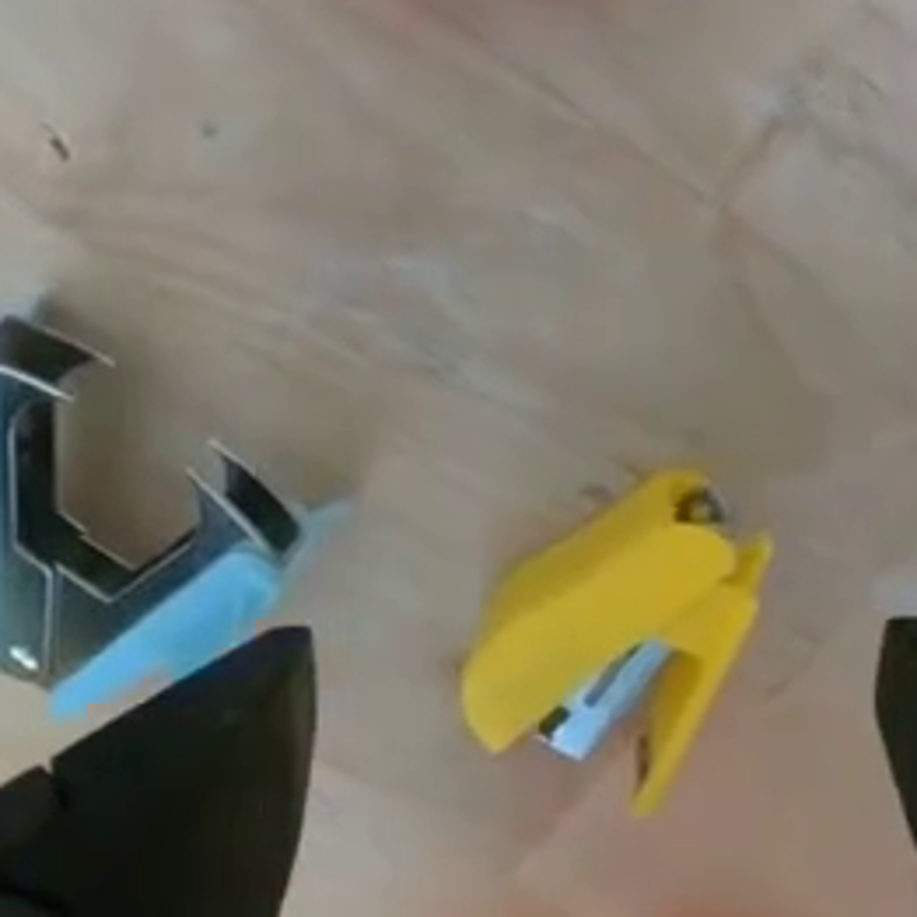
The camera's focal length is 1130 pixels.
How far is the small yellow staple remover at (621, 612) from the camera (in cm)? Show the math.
Real size ≈ 4.0 cm
Opposite edges: (553, 750), (692, 471)
Size in the image = sqrt((692 - 553)^2 + (750 - 471)^2) = 312 px
Distance = focal length * real size / size in the image = 1130 * 4.0 / 312 = 14.5 cm
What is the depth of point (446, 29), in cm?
12.7
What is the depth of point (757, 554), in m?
0.14
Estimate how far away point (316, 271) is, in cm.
14.0
